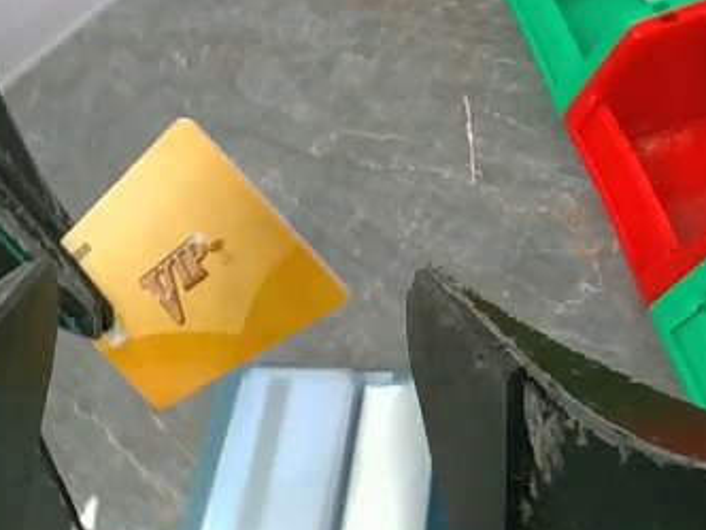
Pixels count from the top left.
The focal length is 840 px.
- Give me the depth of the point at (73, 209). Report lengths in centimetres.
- Approximately 58.4 centimeters.
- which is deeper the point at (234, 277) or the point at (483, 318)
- Looks like the point at (234, 277).
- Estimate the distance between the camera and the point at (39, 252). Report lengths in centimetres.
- It's 20.7 centimeters away.
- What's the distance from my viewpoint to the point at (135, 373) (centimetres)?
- 22.3 centimeters, roughly.
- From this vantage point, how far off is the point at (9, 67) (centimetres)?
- Roughly 70.9 centimeters from the viewpoint.
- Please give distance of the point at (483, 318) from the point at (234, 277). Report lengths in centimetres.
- About 9.5 centimeters, straight-line.
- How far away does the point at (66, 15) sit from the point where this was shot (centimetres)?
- The depth is 72.3 centimeters.
